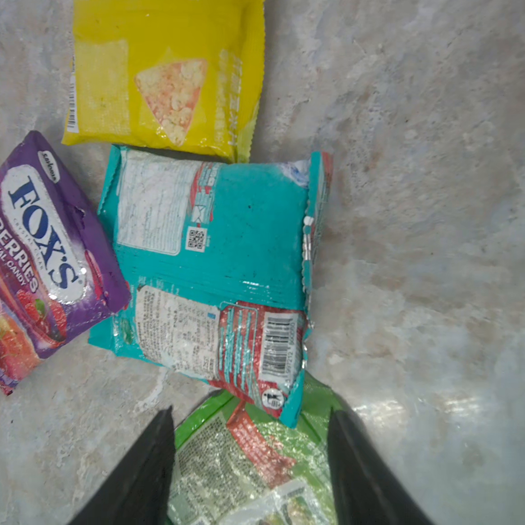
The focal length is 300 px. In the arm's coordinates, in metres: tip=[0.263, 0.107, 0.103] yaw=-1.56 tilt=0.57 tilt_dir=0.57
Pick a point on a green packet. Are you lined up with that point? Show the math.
Green packet: pixel (253, 462)
Spot straight below the gripper: (288, 360)
Gap right in the picture: about -0.026 m
Gap up in the picture: about -0.066 m
Picture right, in the arm's axes = (cos(yaw), sin(yaw)) = (cos(-1.56), sin(-1.56)) = (0.011, -1.000)
Picture up, in the arm's axes = (-sin(yaw), cos(yaw)) = (1.000, 0.011)
Move = gap right * picture right + gap up * picture up = -0.026 * (0.011, -1.000) + (-0.066) * (1.000, 0.011) = (-0.066, 0.025) m
New position = tip + move = (0.263, 0.107) + (-0.066, 0.025) = (0.197, 0.132) m
Distance to move = sqrt((-0.066)^2 + 0.025^2) = 0.071 m
Lined up (within 0.02 m)? 0.071 >= 0.02, so no
